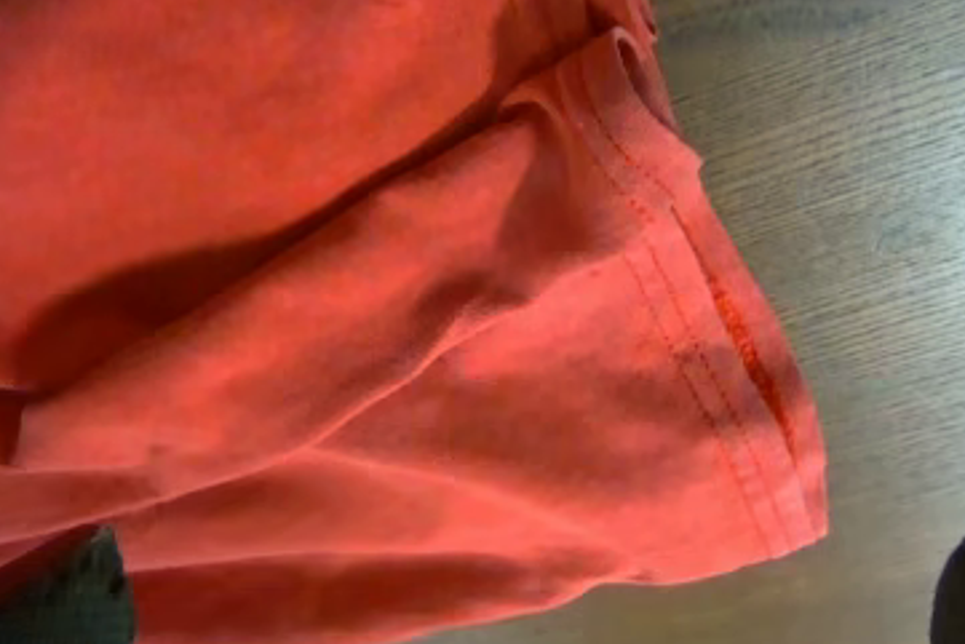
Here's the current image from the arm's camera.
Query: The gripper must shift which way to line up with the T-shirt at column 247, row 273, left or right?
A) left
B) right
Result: A) left
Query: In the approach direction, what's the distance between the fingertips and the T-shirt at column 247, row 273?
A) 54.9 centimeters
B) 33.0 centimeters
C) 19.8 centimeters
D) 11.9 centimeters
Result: D) 11.9 centimeters
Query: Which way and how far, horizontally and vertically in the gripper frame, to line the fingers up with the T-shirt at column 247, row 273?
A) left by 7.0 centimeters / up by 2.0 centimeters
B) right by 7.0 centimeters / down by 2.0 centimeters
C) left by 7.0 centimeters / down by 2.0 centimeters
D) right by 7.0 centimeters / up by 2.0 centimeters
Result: C) left by 7.0 centimeters / down by 2.0 centimeters
